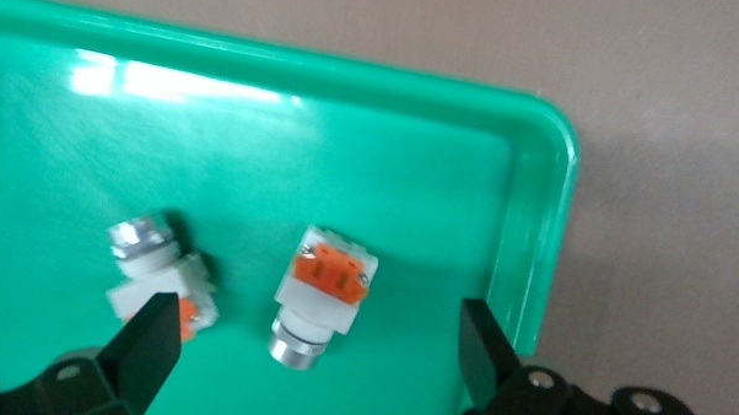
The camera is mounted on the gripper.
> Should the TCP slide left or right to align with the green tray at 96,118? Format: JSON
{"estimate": "left"}
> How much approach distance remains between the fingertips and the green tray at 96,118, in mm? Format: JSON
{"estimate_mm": 93}
